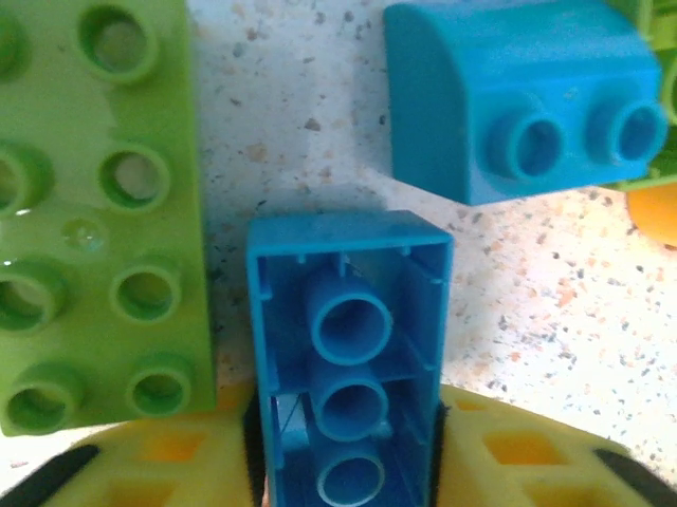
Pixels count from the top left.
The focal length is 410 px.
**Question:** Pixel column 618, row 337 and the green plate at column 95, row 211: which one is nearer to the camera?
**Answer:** The green plate at column 95, row 211 is closer to the camera.

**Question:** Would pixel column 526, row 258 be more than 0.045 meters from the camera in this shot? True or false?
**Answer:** true

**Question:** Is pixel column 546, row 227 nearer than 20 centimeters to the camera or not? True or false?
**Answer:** true

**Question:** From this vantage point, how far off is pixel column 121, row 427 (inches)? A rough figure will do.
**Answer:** Estimated at 3 inches.

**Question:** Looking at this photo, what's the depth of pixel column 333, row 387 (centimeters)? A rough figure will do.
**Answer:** Estimated at 7 centimeters.

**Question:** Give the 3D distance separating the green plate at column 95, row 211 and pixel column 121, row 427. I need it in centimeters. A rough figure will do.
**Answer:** approx 4 centimeters

